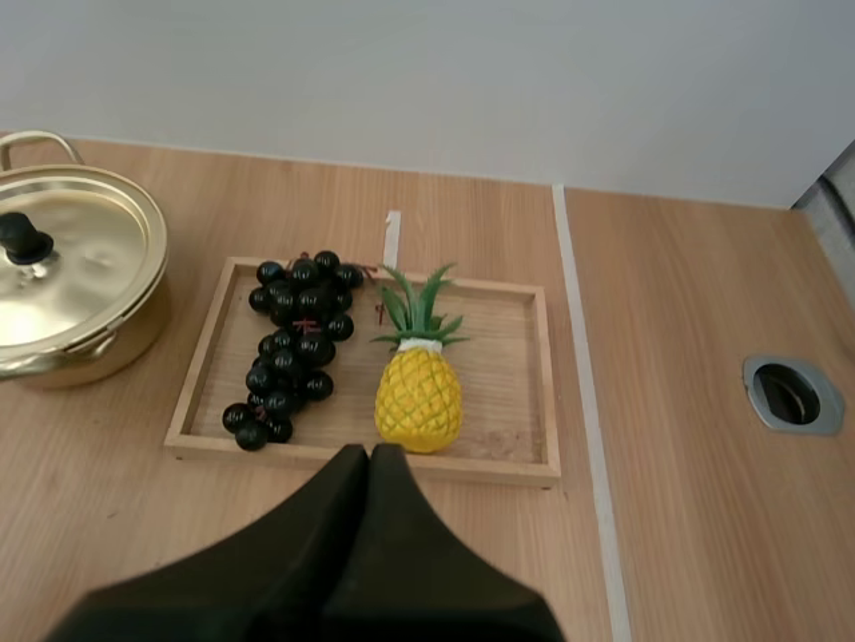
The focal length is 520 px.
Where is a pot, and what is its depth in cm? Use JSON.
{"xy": [84, 294], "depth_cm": 33.2}
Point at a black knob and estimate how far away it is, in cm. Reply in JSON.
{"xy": [28, 246], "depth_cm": 33.0}
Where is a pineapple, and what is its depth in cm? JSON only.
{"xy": [420, 401], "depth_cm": 32.0}
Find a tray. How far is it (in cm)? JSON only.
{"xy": [505, 444], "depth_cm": 37.1}
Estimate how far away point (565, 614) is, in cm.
32.3
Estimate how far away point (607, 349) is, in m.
0.433
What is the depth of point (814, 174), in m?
0.518
